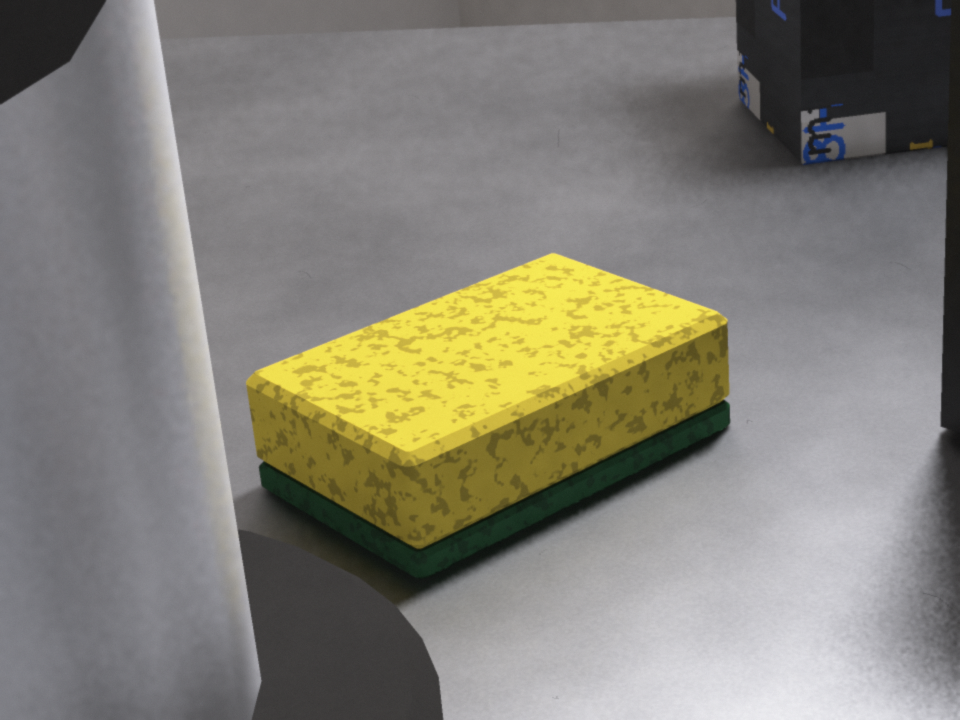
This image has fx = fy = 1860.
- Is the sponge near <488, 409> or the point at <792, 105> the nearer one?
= sponge near <488, 409>
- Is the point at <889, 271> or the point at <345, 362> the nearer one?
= point at <345, 362>
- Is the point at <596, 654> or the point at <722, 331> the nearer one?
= point at <596, 654>
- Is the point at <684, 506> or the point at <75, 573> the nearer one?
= point at <75, 573>
